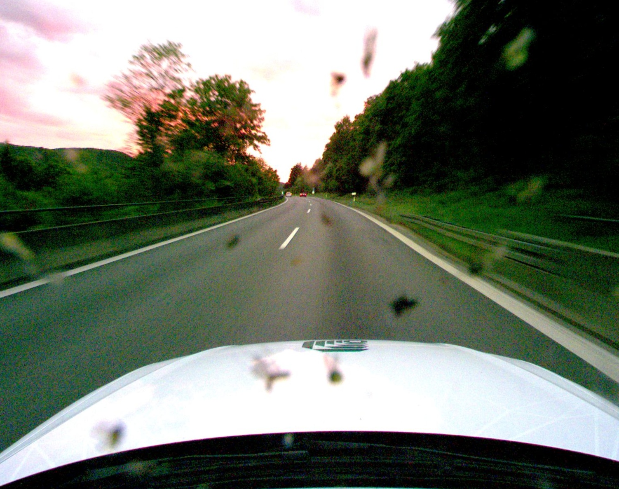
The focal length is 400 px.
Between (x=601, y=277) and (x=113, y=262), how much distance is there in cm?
913

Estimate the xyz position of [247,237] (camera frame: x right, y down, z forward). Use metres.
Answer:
(-2.09, -0.26, 13.80)

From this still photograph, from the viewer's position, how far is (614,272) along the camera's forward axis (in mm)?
4059

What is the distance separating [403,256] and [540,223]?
5.52m

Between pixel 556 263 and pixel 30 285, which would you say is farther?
pixel 30 285

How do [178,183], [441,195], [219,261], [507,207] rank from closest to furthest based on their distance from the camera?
[219,261], [507,207], [441,195], [178,183]

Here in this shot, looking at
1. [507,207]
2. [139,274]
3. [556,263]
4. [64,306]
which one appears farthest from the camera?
[507,207]

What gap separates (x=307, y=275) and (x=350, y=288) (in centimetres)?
124

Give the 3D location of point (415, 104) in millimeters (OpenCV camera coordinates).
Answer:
(7723, -10000, 27590)

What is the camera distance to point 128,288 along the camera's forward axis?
6809 mm

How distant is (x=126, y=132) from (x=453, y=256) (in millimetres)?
28984

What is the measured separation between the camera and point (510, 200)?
54.2 feet

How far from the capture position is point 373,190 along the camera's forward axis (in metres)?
56.0

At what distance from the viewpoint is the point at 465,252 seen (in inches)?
332

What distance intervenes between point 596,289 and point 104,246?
1001cm

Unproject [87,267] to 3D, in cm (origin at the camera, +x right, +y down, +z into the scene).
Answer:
(-459, 43, 870)

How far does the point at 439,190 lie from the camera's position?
27.4 m

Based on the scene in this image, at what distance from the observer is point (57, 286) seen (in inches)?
276

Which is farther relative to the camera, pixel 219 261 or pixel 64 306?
pixel 219 261

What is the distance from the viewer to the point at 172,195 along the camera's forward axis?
31.3 meters

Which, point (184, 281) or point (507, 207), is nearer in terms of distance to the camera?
point (184, 281)

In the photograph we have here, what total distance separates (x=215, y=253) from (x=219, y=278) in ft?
10.1

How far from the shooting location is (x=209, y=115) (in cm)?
4068
